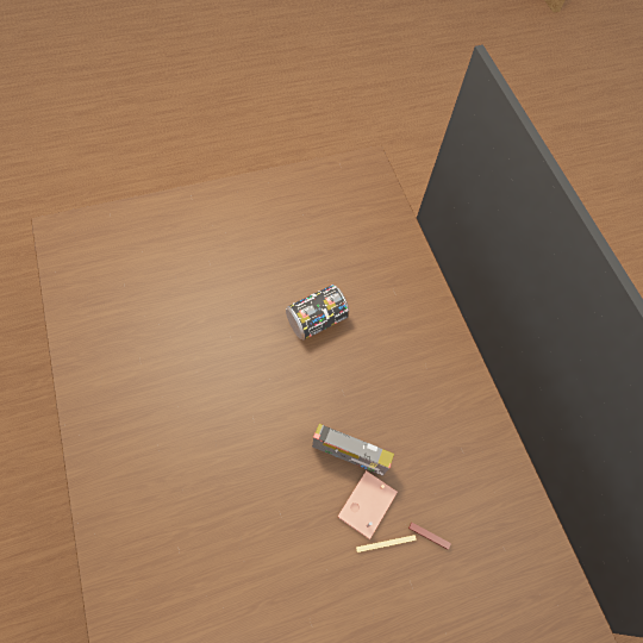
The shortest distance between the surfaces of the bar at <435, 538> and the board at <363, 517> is 5 centimeters.
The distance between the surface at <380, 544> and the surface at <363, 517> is 5 centimeters.
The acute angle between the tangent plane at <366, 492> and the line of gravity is 90 deg.
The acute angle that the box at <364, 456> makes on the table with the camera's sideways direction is 22 deg.
